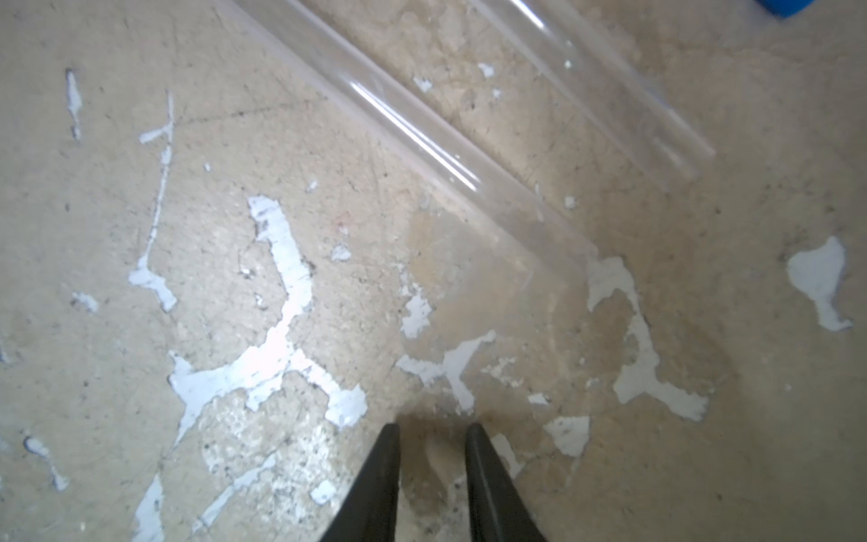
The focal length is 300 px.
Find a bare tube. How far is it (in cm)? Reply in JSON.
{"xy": [543, 27], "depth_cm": 9.3}
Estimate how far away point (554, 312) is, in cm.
9.8
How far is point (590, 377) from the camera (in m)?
0.100
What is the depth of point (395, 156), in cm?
9.3
